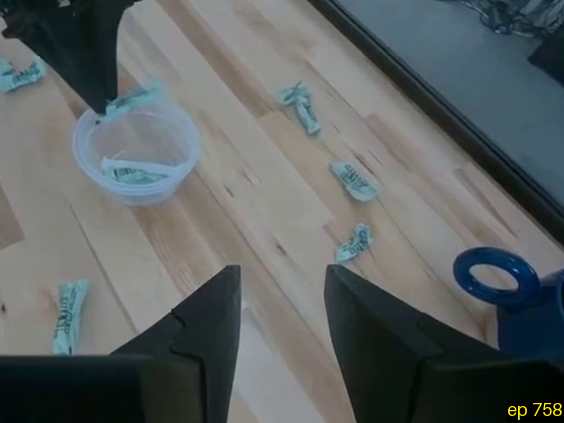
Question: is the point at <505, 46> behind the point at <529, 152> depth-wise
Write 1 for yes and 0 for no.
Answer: 1

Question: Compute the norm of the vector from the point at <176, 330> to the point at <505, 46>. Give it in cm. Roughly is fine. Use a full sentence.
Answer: The segment joining the point at <176, 330> and the point at <505, 46> has a length of 304 centimetres.

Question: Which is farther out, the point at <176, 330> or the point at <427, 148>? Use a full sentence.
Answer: Between the point at <427, 148> and the point at <176, 330>, the one that lies farther from the camera is the point at <427, 148>.

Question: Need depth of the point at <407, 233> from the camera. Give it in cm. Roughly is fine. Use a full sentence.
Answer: From the lens, the point at <407, 233> is about 42 centimetres away.

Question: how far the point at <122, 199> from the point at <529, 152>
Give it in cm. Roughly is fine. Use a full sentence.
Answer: The point at <122, 199> and the point at <529, 152> sit about 222 centimetres from each other.

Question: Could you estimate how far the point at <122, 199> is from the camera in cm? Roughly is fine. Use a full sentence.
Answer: From the lens, the point at <122, 199> is about 32 centimetres away.

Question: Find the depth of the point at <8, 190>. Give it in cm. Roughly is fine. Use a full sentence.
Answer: The distance between the camera and the point at <8, 190> comes out to 32 centimetres.

